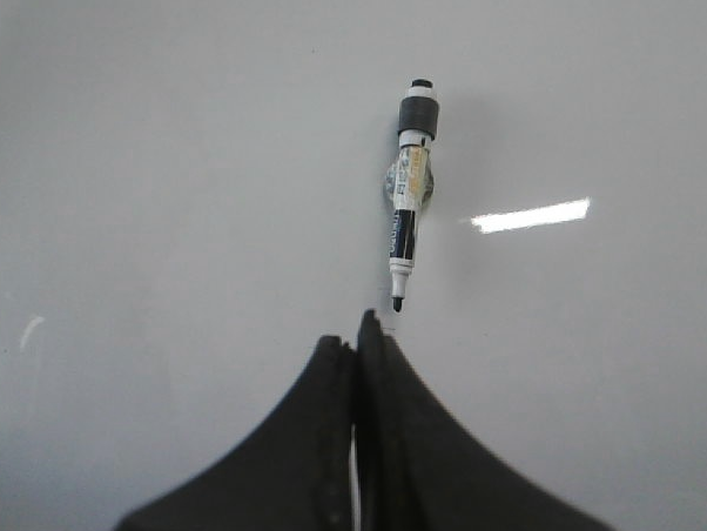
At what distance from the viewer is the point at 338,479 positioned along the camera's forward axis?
0.237 ft

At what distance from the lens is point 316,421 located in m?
0.087

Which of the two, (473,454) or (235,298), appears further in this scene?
(235,298)

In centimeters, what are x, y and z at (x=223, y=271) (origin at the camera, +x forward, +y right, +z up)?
(36.1, -8.1, -0.4)

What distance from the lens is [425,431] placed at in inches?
3.28

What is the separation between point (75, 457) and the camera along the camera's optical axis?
358mm

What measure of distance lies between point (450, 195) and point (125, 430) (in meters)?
0.246

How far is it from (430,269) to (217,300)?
0.134 metres

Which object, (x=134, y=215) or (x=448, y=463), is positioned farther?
(x=134, y=215)

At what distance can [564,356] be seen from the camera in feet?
1.158

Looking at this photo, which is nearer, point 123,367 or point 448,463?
point 448,463

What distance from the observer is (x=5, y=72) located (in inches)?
14.76

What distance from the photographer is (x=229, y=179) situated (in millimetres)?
365

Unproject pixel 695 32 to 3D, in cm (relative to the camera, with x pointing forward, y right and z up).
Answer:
(36.4, 21.9, 14.9)

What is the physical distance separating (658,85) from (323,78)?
213mm

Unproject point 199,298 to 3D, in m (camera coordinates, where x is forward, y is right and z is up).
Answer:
(0.361, -0.096, -0.021)

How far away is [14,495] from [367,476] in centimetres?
34.2

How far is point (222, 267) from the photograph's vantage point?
361mm

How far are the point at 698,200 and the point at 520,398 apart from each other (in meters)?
0.165

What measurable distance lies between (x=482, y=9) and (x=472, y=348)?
0.712 ft

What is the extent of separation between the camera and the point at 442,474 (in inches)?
2.82
